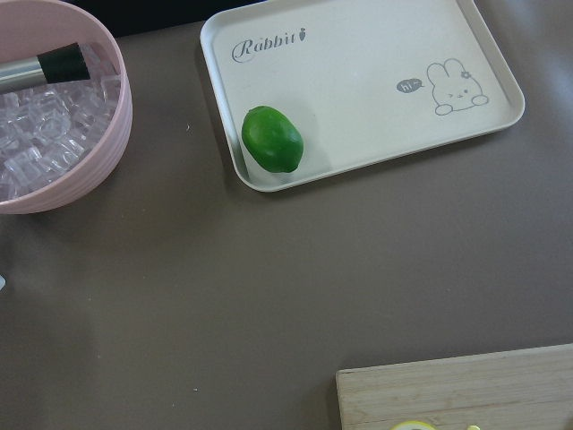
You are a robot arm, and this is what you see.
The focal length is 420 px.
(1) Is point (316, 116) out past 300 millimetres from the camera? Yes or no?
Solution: Yes
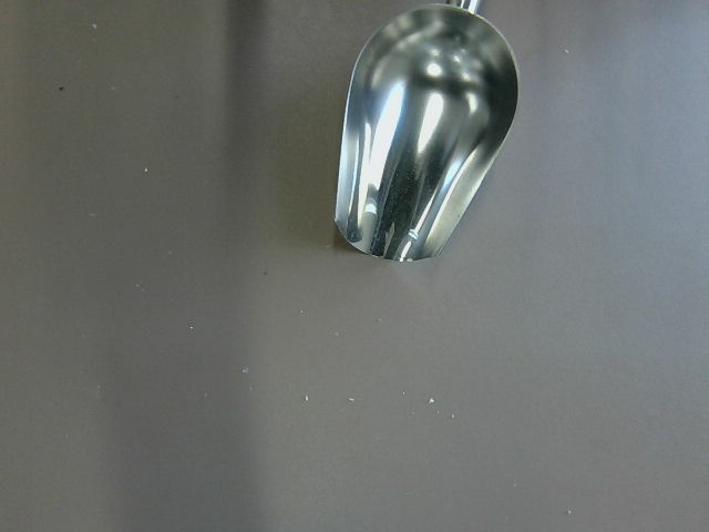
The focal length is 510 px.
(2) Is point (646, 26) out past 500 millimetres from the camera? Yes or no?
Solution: No
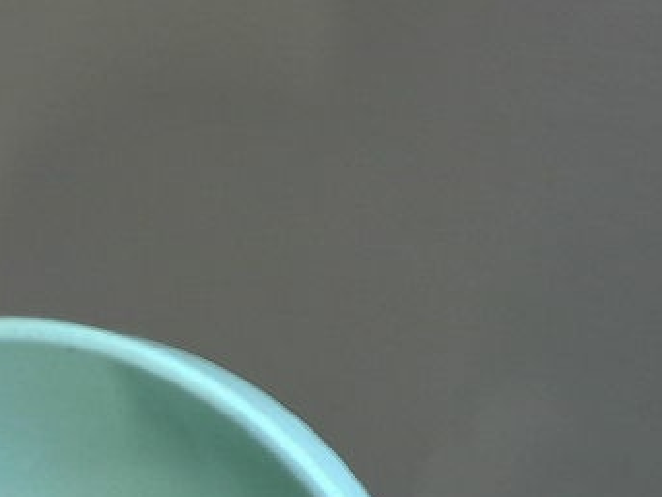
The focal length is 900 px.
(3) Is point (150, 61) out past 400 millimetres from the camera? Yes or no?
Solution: No
